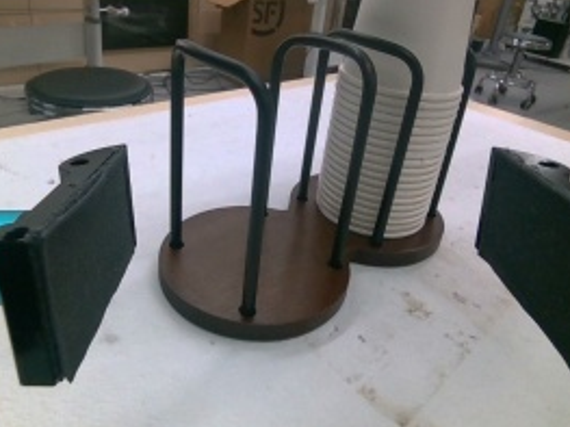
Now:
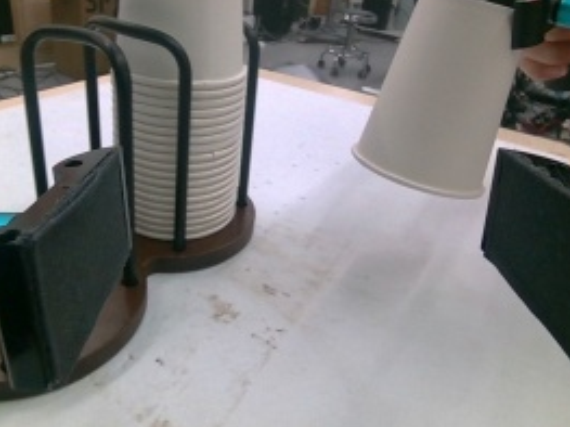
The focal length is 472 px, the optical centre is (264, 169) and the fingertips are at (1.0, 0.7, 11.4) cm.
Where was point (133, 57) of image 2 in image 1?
[377, 67]
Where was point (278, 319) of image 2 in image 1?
[470, 326]
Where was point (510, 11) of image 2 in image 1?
out of view
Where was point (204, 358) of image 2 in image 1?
[402, 345]
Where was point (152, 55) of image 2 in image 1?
[387, 66]
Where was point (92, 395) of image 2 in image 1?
[307, 353]
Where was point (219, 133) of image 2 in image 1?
[432, 143]
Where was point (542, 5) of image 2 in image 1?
out of view
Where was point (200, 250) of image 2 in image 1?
[394, 249]
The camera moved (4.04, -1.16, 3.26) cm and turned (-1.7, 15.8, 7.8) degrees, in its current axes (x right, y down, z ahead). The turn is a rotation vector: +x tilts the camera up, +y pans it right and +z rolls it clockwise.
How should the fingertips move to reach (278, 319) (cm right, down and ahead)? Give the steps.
In image 1: (470, 326)
Lens distortion: small
Corrected for the turn = (470, 326) rotated by (1.7, -15.8, -7.8) degrees = (344, 280)
Disparity in x = 344 - 278 = 66 px
Pixels from centre = 344 - 264 = 80 px
Depth = (focal length * move right - pixels from centre * move ahead) / disparity = (472 * 4.04 - 80 * 3.26) / 66 = (1906.88 - 260.8) / 66 = 1646.08 / 66 = 24.9 cm
Right of the camera = (x - centre x) * depth / focal length = (278 - 264) * 24.9 / 472 = 0.7 cm
Down from the camera = (y - centre y) * depth / focal length = (319 - 169) * 24.9 / 472 = 7.9 cm
From the fingertips = (right, down, depth) - fingertips = (0.7, 7.9, 24.9) - (1.0, 0.7, 11.4) = (-0.3, 7.2, 13.5) cm
Is that point where the fingertips would close? no
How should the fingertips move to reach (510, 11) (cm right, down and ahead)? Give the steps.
In image 1: out of view, so can't triangulate
Estimated depth ~ 22.1 cm
Right of the camera = (x - centre x) * depth / focal length = (510 - 264) * 22.1 / 472 = 11.5 cm
Down from the camera = (y - centre y) * depth / focal length = (11 - 169) * 22.1 / 472 = -7.4 cm
From the fingertips = (right, down, depth) - fingertips = (11.5, -7.4, 22.1) - (1.0, 0.7, 11.4) = (10.5, -8.1, 10.7) cm
Is that point where the fingertips would close? no
